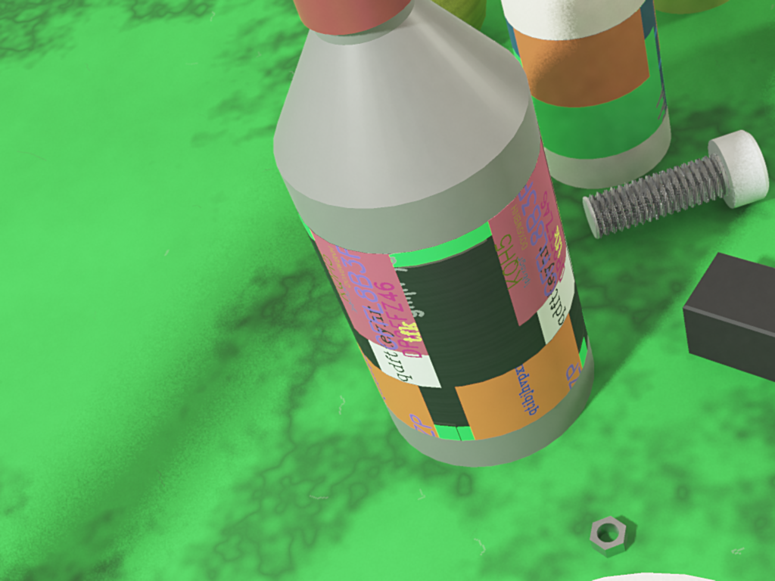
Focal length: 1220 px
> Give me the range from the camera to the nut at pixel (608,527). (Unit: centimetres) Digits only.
35.3
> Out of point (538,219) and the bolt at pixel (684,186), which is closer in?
point (538,219)
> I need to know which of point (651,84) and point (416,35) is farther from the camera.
point (651,84)
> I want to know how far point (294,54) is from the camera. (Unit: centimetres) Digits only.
55.8
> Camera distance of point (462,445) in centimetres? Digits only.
37.5
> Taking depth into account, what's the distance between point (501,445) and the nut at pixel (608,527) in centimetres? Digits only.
4.1
